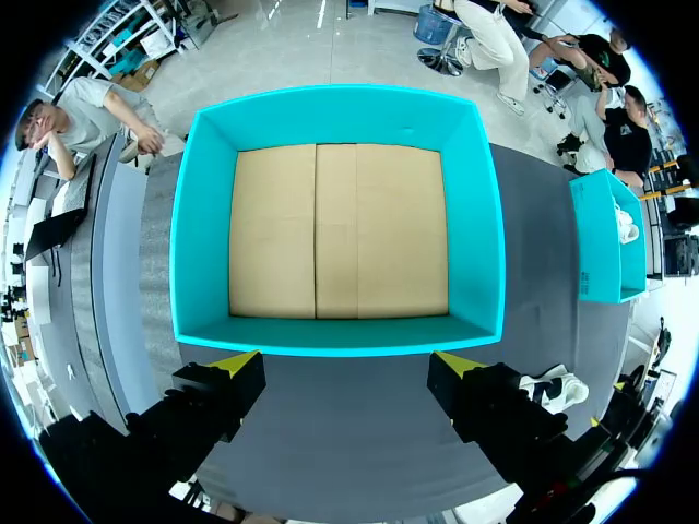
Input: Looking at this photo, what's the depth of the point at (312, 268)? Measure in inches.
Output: 13
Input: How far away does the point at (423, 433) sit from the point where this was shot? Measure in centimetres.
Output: 34
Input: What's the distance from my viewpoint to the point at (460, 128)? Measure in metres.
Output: 0.25
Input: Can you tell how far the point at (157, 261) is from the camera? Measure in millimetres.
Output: 350
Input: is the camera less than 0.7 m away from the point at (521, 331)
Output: yes
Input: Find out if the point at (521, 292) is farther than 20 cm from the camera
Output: yes
